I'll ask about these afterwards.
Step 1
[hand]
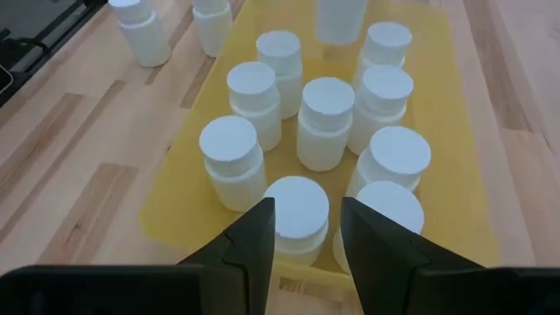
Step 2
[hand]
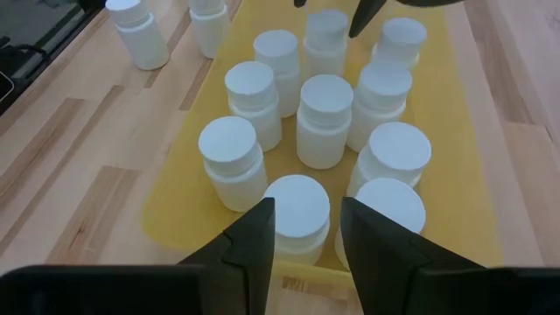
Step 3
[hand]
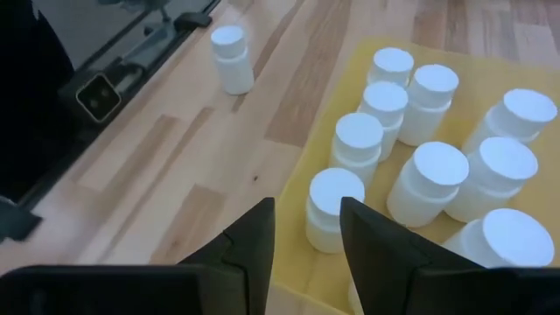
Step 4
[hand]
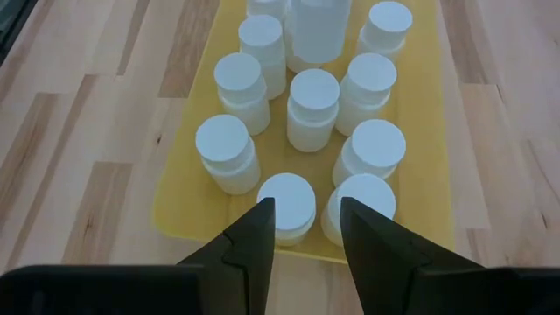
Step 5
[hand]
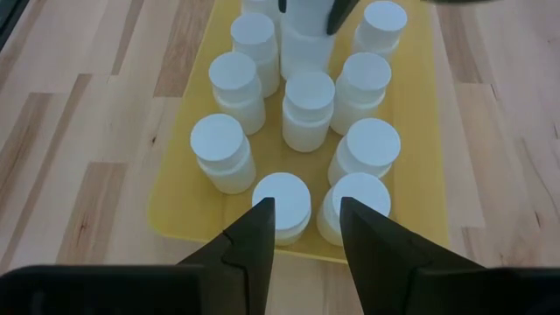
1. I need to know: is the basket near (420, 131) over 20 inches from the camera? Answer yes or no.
No
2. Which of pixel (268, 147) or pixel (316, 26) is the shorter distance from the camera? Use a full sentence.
For pixel (268, 147) versus pixel (316, 26), closer to the camera is pixel (316, 26).
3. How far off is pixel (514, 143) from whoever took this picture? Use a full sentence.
Pixel (514, 143) appears at a camera distance of 10.4 inches.
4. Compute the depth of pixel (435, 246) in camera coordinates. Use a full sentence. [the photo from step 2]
The photo places pixel (435, 246) at a depth of 2.7 inches.
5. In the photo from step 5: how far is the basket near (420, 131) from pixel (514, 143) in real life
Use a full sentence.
The distance of pixel (514, 143) from the basket near (420, 131) is about 3.5 inches.
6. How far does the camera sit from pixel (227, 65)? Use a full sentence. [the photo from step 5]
The scene depth at pixel (227, 65) is 8.4 inches.
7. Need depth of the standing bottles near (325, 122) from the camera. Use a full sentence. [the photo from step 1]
The range from the camera to the standing bottles near (325, 122) is 7.5 inches.
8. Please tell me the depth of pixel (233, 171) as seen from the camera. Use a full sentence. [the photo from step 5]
The photo places pixel (233, 171) at a depth of 8.1 inches.
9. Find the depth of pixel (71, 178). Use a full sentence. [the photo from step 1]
Pixel (71, 178) has a depth from the camera of 9.6 inches.
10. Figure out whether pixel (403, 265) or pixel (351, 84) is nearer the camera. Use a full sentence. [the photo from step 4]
Of pixel (351, 84) and pixel (403, 265), the shallower in depth is pixel (403, 265).
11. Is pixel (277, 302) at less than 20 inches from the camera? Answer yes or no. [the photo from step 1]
Yes
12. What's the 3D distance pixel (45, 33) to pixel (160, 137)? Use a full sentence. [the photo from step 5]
Going straight from pixel (45, 33) to pixel (160, 137) covers 8.1 inches.
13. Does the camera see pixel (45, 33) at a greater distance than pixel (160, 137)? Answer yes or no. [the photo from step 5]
Yes
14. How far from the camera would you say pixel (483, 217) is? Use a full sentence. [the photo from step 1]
The distance from the camera to pixel (483, 217) is 5.9 inches.
